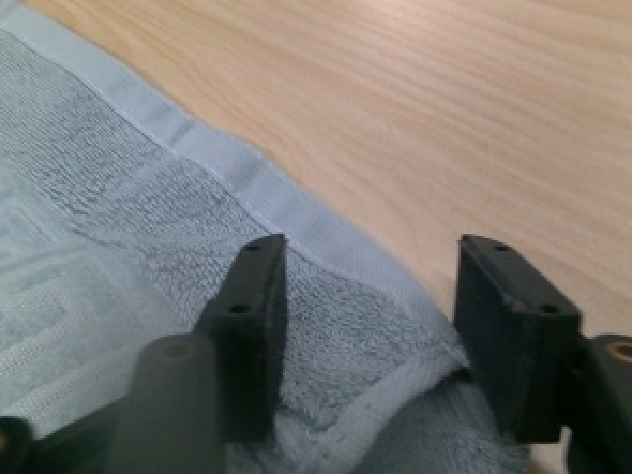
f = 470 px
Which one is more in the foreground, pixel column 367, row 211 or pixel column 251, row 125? Pixel column 367, row 211.
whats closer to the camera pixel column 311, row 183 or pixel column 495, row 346 Pixel column 495, row 346.
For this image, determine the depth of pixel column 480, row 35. 157mm.
